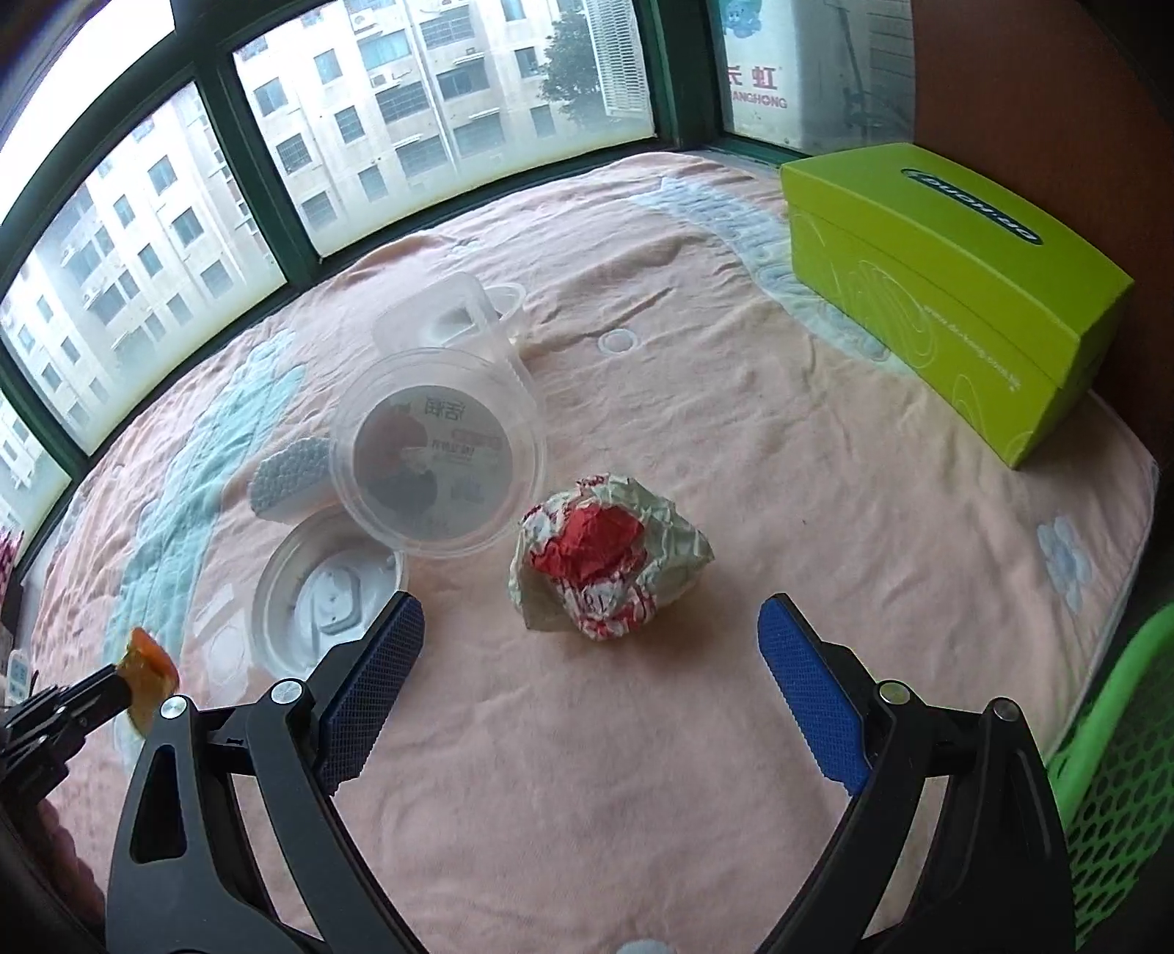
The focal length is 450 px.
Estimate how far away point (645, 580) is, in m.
0.128
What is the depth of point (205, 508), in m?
0.259
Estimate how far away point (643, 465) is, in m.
0.203
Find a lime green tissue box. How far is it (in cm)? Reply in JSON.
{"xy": [874, 216], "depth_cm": 17.3}
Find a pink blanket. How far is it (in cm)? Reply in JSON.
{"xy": [569, 793], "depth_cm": 12.4}
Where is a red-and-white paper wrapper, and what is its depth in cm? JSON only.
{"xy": [609, 551], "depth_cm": 12.9}
